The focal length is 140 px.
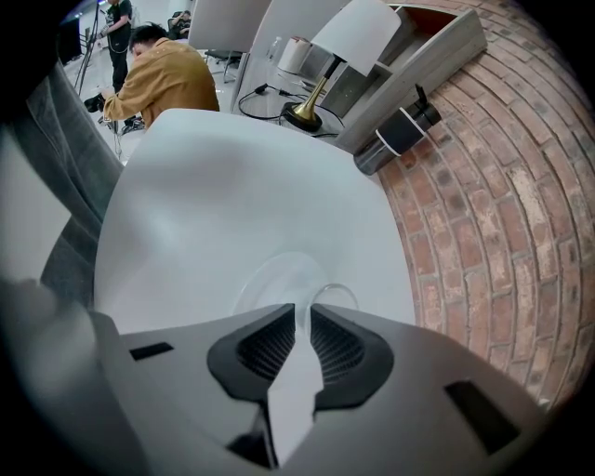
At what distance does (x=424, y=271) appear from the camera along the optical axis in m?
0.288

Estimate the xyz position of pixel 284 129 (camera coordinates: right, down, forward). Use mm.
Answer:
(-37, -242, 276)

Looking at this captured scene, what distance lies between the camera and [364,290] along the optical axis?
23.1 cm

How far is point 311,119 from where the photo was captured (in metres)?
0.344

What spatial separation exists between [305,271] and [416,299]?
350mm

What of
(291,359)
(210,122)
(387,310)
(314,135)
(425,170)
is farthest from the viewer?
(314,135)

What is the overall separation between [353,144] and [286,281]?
497mm

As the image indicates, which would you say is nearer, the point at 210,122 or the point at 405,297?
the point at 210,122

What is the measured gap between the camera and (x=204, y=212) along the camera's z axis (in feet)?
0.500

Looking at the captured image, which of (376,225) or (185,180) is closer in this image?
(185,180)

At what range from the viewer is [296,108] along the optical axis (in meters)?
0.325

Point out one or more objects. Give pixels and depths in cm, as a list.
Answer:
- dish (260, 278): 15.6 cm

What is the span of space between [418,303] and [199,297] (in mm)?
470

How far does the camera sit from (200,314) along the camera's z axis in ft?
0.389

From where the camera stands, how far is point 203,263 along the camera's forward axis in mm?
136

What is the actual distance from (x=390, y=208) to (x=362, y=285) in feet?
0.918

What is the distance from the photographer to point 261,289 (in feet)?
0.504

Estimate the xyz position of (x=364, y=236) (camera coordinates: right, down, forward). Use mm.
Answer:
(134, 2, 276)
